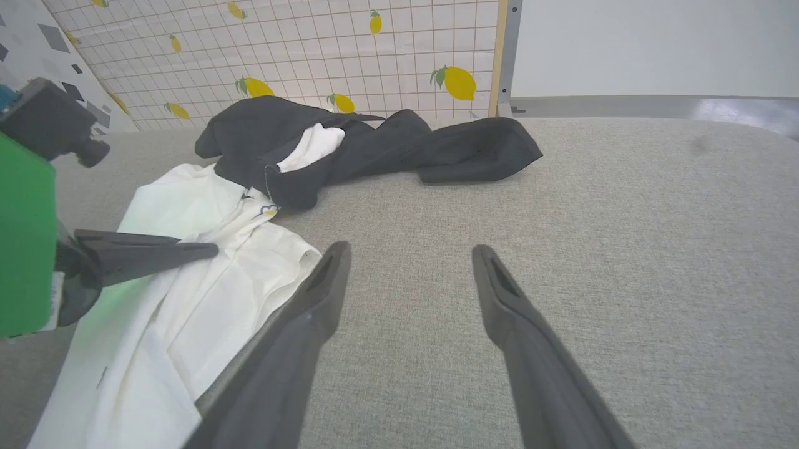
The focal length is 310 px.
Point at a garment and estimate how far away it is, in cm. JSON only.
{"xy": [475, 151], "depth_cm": 27.4}
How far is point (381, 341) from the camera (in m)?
0.187
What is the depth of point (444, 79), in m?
0.757
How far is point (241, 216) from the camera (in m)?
0.256
